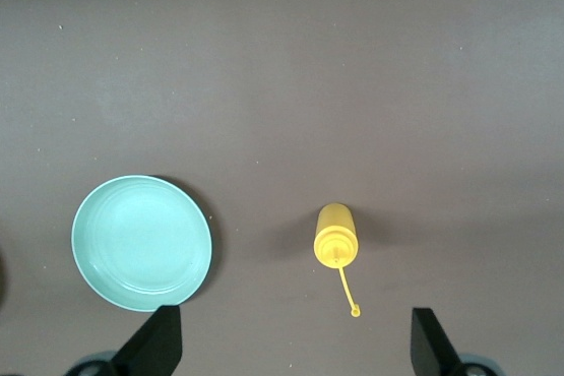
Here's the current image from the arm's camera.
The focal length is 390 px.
How wide is the mint green plate from the gripper's point of view in cm? Return JSON.
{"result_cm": 20}
In terms of distance to the camera, which is greater: the yellow bottle or the mint green plate? Return JSON.
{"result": "mint green plate"}
